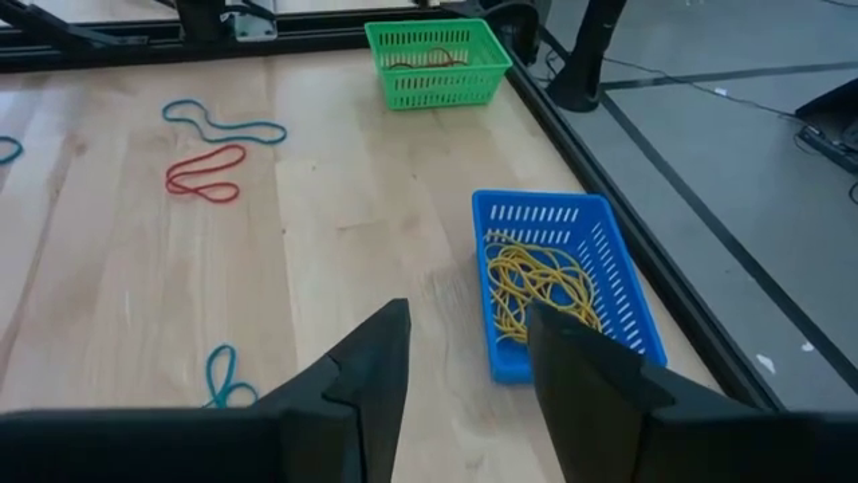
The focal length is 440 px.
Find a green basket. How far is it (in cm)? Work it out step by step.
Pixel: (421, 42)
Edge pixels: (375, 67), (509, 59)
Apparent size = √((509 − 375)² + (67 − 59)²) = 134 px
True size ≈ 15.3 cm
Depth = focal length × true size / apparent size = 440 × 15.3 / 134 = 50.2 cm
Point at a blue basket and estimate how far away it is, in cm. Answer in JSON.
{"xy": [565, 222], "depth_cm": 37.3}
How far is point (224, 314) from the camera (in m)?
0.33
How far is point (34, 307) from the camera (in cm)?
31.9
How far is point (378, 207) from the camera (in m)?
0.41
